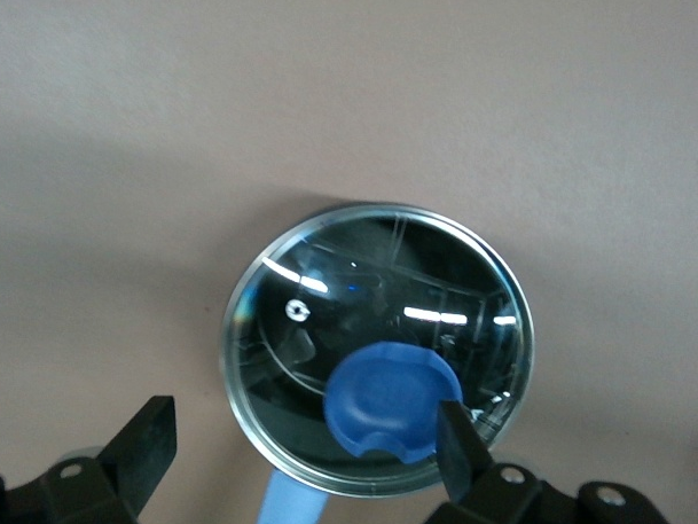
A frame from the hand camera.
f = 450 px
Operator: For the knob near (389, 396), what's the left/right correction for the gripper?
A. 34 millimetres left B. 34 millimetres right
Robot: B
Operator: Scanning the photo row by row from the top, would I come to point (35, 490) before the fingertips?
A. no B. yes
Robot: A
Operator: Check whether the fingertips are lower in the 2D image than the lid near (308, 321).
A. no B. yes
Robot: B
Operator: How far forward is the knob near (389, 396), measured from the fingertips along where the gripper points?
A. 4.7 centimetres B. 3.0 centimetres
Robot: B
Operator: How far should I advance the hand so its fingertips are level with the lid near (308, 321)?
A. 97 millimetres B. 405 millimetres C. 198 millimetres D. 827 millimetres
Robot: A
